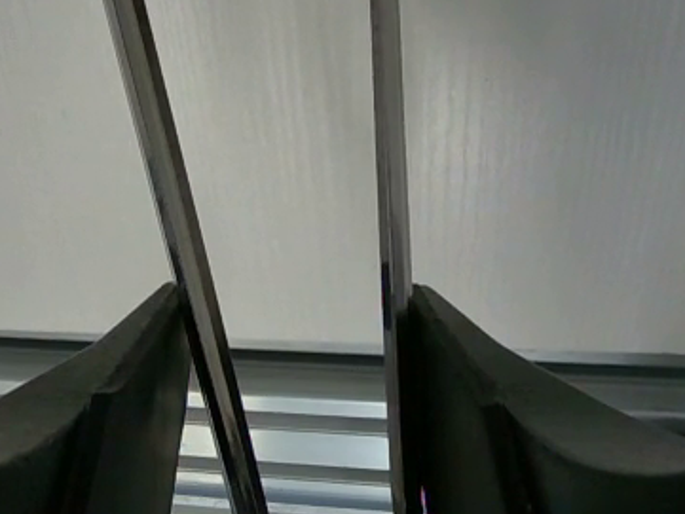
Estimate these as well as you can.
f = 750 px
Question: Compute the depth of the spot at pixel 173,378 in camera coordinates. I need it in cm. Digits only.
Answer: 12.6

Question: What's the spatial distance between the spot at pixel 636,40 and the spot at pixel 173,378 (cm)? Digits only.
Answer: 17.1

Question: How far into the scene is the spot at pixel 365,82, counting from the camera (cm)? Digits only.
Answer: 23.5

Question: Find how much deeper the spot at pixel 114,192 is than the spot at pixel 160,315 in this image. I need it in cm. Digits only.
Answer: 14.6

Question: What is the direct line distance between the spot at pixel 160,315 and the spot at pixel 114,192 (cm)? Digits only.
Answer: 15.9

Question: From where the camera stands, is the spot at pixel 636,40 or the spot at pixel 183,313 closer?
Answer: spot at pixel 183,313

